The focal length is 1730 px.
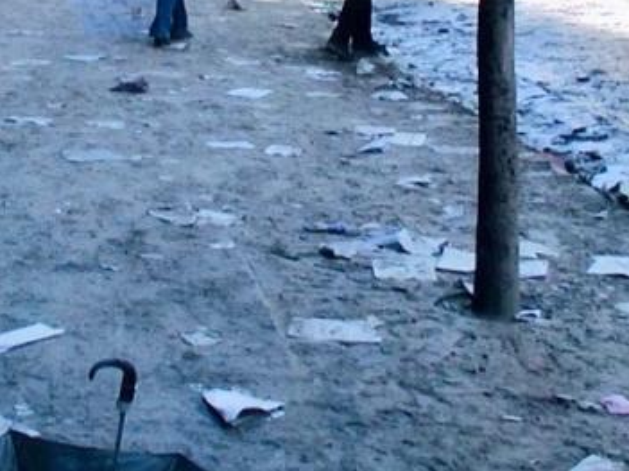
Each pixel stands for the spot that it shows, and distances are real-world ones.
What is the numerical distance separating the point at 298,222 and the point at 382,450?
8.73 feet

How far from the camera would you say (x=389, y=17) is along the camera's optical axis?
15.7m

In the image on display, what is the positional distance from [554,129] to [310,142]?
1.64 m

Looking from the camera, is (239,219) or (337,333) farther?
(239,219)

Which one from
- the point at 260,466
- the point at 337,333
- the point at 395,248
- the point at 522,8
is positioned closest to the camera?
the point at 260,466

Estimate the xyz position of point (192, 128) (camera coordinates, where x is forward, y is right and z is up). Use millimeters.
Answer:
(9330, -655, 579)

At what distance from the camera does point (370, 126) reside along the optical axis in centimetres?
963

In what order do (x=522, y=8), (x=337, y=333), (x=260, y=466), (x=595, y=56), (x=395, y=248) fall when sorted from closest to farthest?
1. (x=260, y=466)
2. (x=337, y=333)
3. (x=395, y=248)
4. (x=595, y=56)
5. (x=522, y=8)

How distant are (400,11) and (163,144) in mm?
7686

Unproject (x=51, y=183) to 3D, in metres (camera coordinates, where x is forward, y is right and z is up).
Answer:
(7.73, -1.18, 0.23)

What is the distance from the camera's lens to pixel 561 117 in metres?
10.4

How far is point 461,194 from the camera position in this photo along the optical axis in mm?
7876

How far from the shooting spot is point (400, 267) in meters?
6.53

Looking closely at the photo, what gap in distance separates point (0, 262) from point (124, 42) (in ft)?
22.2

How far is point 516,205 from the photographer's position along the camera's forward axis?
5.83m

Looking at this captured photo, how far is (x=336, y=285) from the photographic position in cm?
627

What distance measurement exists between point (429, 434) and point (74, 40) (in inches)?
337

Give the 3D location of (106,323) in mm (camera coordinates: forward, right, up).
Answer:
(5641, -676, -287)

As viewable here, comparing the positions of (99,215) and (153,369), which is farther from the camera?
(99,215)

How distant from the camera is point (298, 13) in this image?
51.1 ft

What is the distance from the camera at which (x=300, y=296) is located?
6.11m

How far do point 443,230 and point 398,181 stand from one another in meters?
0.99
